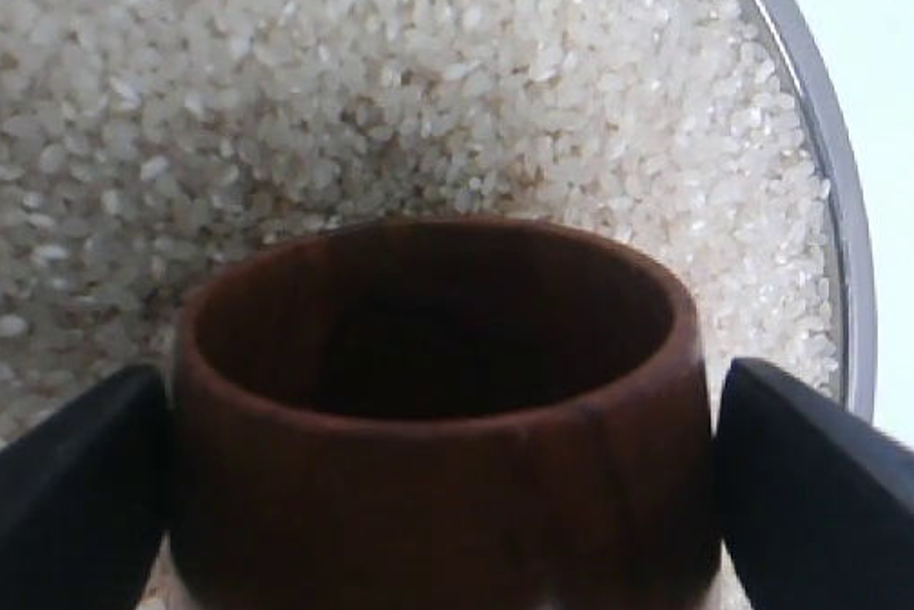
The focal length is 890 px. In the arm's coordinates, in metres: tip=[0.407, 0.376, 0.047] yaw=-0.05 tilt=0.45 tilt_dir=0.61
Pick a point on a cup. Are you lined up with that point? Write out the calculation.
Cup: pixel (441, 487)
Spot straight below the gripper: (442, 481)
Gap right in the image ≈ -0.015 m
Gap up in the image ≈ 0.013 m
Image right, in the arm's axes = (cos(yaw), sin(yaw)) = (cos(-0.05), sin(-0.05)) = (0.999, -0.050)
Image up, in the arm's axes = (-sin(yaw), cos(yaw)) = (0.050, 0.999)
Move = gap right × image right + gap up × image up = -0.015 × (0.999, -0.050) + 0.013 × (0.050, 0.999) = (-0.014, 0.014) m
Goal = tip + move = (0.407, 0.376) + (-0.014, 0.014) = (0.393, 0.390) m
Distance to move = √((-0.014)² + 0.014²) = 0.01980 m
Lined up (within 0.02 m)? 0.01980 < 0.02, so yes
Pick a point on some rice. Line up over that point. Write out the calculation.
Rice: pixel (216, 49)
Spot straight below the gripper: (442, 481)
Gap right in the image ≈ -0.027 m
Gap up in the image ≈ 0.058 m
Image right, in the arm's axes = (cos(yaw), sin(yaw)) = (cos(-0.05), sin(-0.05)) = (0.999, -0.050)
Image up, in the arm's axes = (-sin(yaw), cos(yaw)) = (0.050, 0.999)
Move = gap right × image right + gap up × image up = -0.027 × (0.999, -0.050) + 0.058 × (0.050, 0.999) = (-0.024, 0.059) m
Goal = tip + move = (0.407, 0.376) + (-0.024, 0.059) = (0.383, 0.435) m
Distance to move = √((-0.024)² + 0.059²) = 0.064 m
Lined up before the move (within 0.02 m)? 0.064 ≥ 0.02, so no
